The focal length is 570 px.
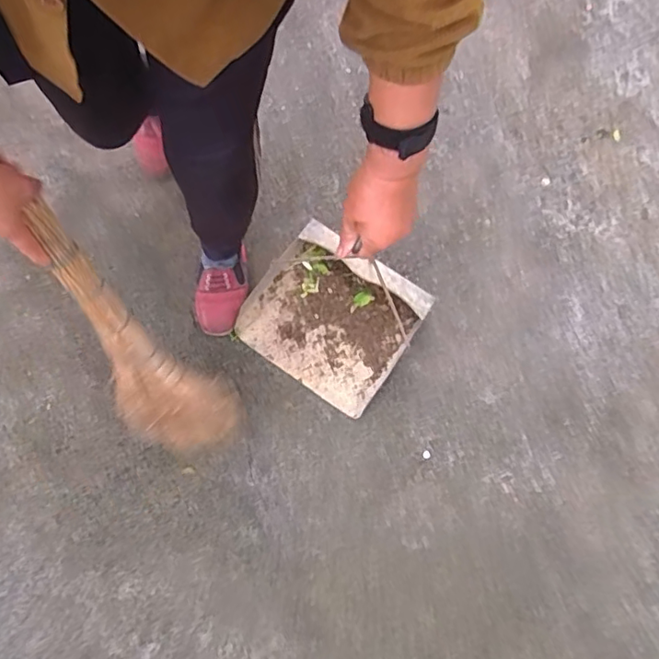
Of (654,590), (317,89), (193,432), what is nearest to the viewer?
(193,432)

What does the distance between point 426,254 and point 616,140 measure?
1.591 ft

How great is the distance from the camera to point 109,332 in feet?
2.469

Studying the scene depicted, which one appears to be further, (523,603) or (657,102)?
(657,102)

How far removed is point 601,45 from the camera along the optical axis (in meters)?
1.332

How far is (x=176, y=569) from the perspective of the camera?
1.025 m

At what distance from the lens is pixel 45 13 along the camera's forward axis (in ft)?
1.280

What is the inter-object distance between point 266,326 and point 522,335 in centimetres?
51.3

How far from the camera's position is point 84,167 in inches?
47.08

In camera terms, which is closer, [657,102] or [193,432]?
[193,432]

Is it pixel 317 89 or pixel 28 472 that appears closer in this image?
pixel 28 472

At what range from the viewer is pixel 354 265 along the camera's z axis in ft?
3.580

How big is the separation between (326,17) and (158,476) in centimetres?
105.7

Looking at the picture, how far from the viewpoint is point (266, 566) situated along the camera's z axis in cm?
103.9

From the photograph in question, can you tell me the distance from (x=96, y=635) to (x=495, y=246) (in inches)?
42.46

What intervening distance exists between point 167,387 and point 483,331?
64.3cm

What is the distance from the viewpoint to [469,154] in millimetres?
1262

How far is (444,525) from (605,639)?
0.333m

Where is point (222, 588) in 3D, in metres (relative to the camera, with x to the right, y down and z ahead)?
(-0.204, 0.474, 1.023)

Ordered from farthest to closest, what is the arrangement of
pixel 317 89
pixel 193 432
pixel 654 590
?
1. pixel 317 89
2. pixel 654 590
3. pixel 193 432

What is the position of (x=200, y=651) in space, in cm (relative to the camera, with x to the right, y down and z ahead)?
(-23.8, 57.2, 99.0)

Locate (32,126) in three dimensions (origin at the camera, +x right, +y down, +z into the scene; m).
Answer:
(-0.664, -0.449, 1.186)

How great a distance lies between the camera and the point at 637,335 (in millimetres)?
1201
